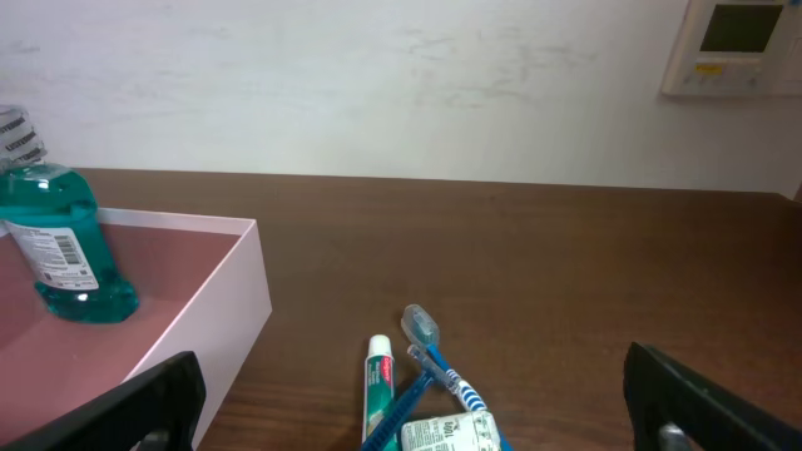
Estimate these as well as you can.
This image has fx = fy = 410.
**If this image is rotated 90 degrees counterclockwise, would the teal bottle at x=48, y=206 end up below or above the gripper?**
below

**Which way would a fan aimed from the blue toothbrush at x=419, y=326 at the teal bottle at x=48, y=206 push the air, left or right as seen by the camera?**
left

